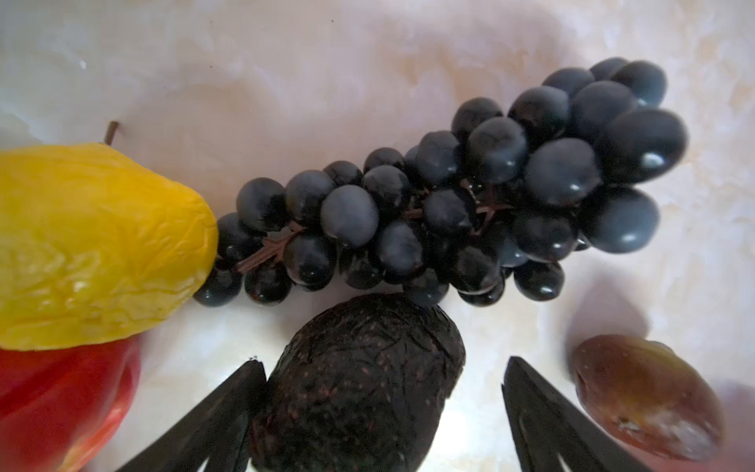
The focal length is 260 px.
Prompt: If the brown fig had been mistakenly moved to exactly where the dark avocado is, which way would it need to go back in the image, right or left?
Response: right

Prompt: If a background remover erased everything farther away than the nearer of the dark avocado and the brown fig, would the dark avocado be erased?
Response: no

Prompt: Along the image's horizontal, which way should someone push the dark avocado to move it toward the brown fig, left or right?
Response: right

